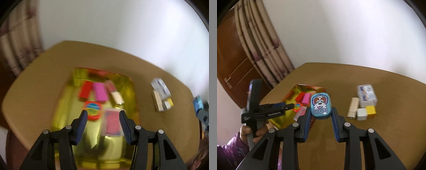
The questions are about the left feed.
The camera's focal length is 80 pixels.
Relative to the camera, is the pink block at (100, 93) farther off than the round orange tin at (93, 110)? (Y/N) Y
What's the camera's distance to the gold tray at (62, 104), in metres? about 0.203 metres
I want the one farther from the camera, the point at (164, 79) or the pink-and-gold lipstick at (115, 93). the point at (164, 79)
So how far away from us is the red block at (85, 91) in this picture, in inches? about 9.0 inches
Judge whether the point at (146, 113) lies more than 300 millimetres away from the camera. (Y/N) N
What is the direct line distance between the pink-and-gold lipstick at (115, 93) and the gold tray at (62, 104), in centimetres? about 15.4 centimetres
